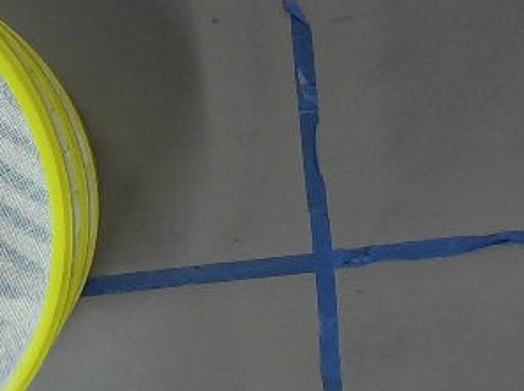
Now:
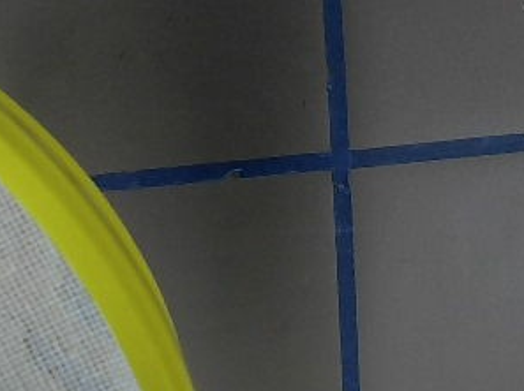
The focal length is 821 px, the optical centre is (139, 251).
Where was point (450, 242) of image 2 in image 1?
out of view
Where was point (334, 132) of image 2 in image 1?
out of view
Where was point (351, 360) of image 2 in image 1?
out of view
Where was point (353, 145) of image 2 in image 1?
out of view
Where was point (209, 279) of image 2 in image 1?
out of view
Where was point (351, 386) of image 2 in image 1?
out of view
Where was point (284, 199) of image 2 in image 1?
out of view
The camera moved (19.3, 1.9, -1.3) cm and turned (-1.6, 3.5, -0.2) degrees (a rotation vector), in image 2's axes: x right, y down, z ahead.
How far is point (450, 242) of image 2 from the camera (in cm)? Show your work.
Match in image 1: out of view, so can't triangulate
Estimated depth ≈ 45.5 cm
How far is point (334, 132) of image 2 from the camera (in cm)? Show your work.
Match in image 1: out of view, so can't triangulate
Estimated depth ≈ 44.2 cm
